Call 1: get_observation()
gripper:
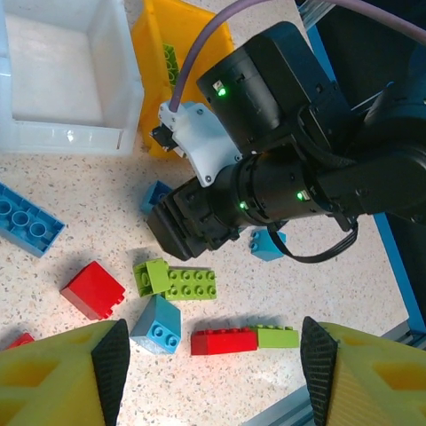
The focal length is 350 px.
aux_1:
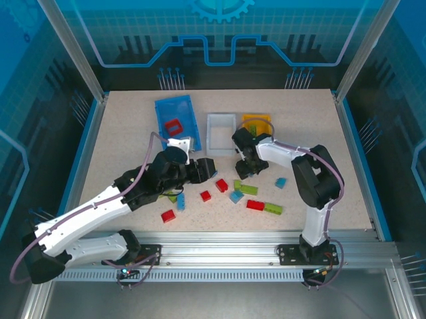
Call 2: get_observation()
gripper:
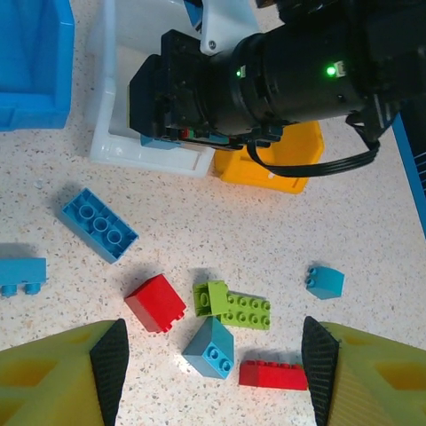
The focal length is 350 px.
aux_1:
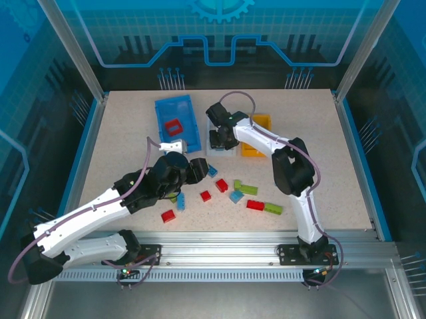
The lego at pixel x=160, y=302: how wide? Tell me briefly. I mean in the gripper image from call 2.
Looks like 41 millimeters.
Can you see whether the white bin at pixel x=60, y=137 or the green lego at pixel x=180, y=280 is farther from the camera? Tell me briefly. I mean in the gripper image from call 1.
the green lego
